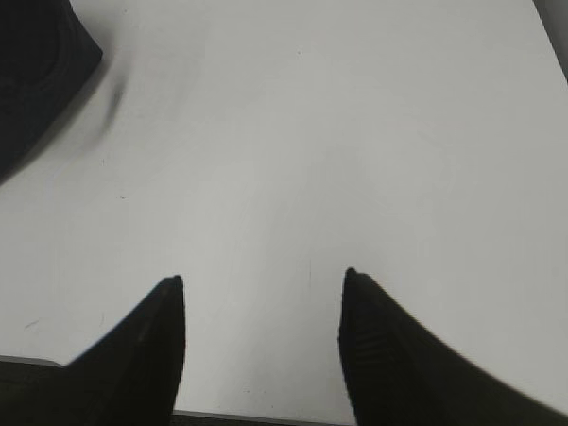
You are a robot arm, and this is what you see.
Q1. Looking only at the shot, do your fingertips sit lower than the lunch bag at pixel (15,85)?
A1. yes

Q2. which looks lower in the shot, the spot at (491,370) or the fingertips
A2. the spot at (491,370)

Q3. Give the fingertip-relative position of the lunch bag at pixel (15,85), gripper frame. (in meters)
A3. left by 0.187 m; up by 0.010 m; forward by 0.277 m

